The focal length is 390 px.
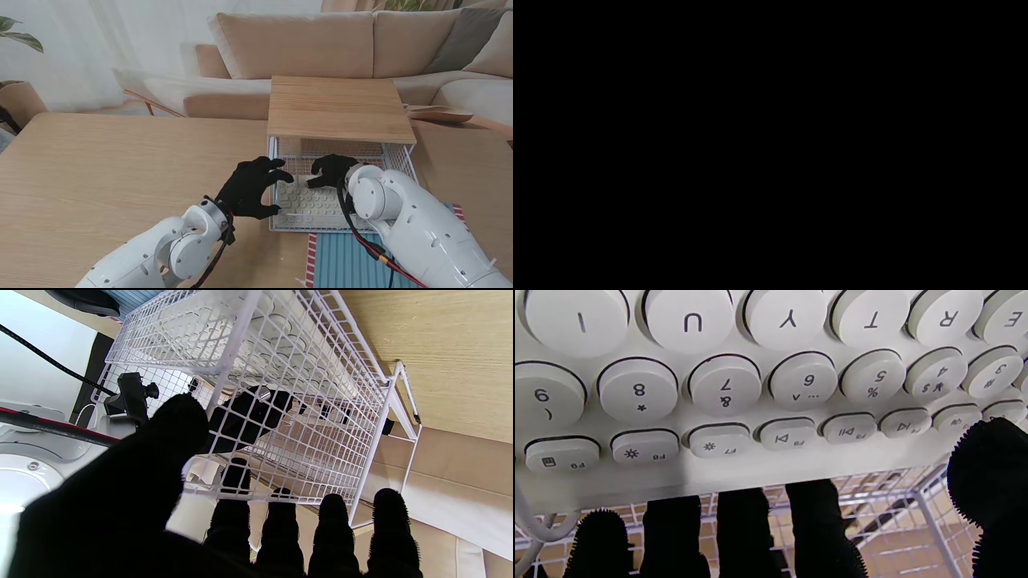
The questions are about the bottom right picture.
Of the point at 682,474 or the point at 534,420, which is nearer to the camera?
the point at 534,420

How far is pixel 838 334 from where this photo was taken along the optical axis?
0.075m

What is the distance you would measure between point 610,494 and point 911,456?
0.280 feet

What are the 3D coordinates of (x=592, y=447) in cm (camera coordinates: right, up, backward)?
(-3.7, -0.3, -8.2)

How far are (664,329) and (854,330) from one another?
35 mm

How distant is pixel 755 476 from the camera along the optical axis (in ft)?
0.349

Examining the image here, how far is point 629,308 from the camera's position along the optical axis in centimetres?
6.3

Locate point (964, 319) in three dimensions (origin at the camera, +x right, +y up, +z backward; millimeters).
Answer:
(41, 24, -82)

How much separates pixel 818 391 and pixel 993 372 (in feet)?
0.145

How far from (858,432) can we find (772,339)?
1.58 inches

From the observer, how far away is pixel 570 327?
61 millimetres

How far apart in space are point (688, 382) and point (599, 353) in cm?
1.7

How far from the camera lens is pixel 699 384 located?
2.97 inches

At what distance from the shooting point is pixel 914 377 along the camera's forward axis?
3.48 inches

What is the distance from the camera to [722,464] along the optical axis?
0.099m

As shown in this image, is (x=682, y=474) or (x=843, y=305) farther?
(x=682, y=474)

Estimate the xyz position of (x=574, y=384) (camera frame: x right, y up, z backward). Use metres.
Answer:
(-0.035, 0.009, -0.070)

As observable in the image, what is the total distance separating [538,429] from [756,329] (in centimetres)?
4.7

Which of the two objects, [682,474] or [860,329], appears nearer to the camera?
[860,329]

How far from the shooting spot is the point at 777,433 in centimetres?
9.2

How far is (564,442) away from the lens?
0.263ft
